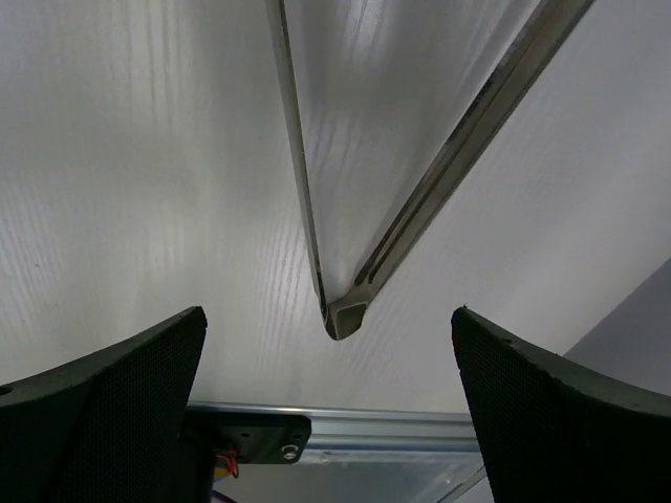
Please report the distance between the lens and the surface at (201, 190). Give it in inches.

Roughly 6.7 in.

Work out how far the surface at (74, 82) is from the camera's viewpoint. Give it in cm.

Approximately 13.7 cm.

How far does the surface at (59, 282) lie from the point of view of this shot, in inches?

Around 7.8 in.

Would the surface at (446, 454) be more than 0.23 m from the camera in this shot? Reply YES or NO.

YES.

